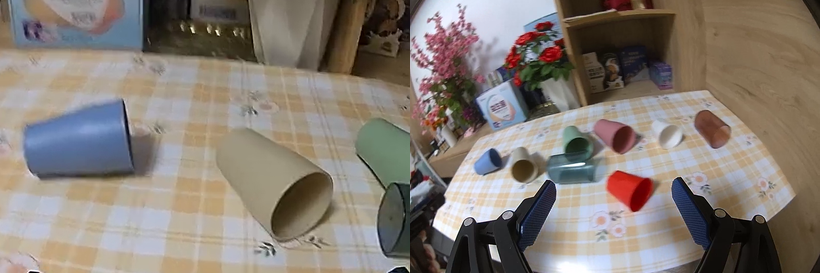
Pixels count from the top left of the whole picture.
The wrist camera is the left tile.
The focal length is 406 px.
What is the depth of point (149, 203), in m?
0.380
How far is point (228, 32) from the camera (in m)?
0.831
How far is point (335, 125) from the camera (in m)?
0.528
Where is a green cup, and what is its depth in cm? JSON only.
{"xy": [400, 154], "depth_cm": 38.6}
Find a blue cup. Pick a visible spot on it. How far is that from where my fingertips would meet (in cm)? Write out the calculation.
Where the fingertips would meet: at (213, 262), depth ≈ 13.1 cm
Blue cup: at (78, 149), depth ≈ 36.7 cm
Ahead = object depth - fingertip depth = 36.7 - 13.1 = 23.6 cm
Right of the fingertips ≈ -12.8 cm
Down from the fingertips ≈ -4.2 cm
Distance = √(ahead² + right² + down²) = √(23.6² + (-12.8)² + (-4.2)²) = 27.2 cm
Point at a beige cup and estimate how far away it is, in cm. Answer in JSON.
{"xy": [274, 192], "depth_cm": 32.4}
